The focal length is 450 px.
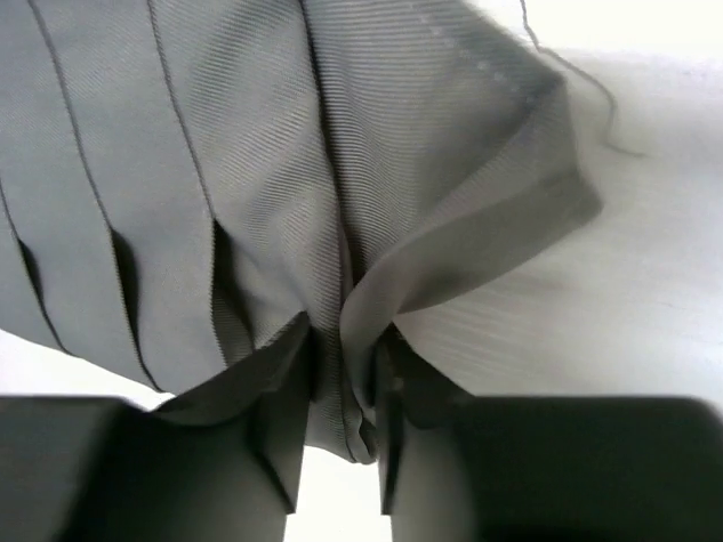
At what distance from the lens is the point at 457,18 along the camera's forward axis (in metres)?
0.099

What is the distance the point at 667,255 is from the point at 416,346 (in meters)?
0.079

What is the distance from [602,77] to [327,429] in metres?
0.121

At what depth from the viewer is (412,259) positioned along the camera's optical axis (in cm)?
11.8

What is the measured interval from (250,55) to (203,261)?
6.3cm

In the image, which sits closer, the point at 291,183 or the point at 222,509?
the point at 222,509

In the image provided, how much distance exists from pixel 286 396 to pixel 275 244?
0.047 m

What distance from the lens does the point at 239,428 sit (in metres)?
0.062

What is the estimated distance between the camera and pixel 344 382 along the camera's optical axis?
13.3cm

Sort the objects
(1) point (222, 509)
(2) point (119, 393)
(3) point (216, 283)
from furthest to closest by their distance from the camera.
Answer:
1. (2) point (119, 393)
2. (3) point (216, 283)
3. (1) point (222, 509)

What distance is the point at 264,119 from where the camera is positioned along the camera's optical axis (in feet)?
0.392

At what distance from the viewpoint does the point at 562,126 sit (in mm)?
103

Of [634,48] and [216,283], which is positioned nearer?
[634,48]

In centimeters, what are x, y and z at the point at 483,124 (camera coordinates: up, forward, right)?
(3.5, 10.7, 2.9)

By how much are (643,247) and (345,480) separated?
16.5cm

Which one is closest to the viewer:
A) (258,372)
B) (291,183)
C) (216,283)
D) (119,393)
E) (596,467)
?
(596,467)

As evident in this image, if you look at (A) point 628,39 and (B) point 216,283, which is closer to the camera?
(A) point 628,39

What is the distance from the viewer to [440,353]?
6.06 inches

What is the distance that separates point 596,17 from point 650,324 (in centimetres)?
7.9

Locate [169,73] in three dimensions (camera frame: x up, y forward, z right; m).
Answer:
(0.055, 0.125, -0.054)

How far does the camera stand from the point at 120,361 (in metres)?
0.176

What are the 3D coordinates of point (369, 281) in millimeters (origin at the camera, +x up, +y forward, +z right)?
(-3, 119, 2)

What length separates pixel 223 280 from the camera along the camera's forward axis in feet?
0.481
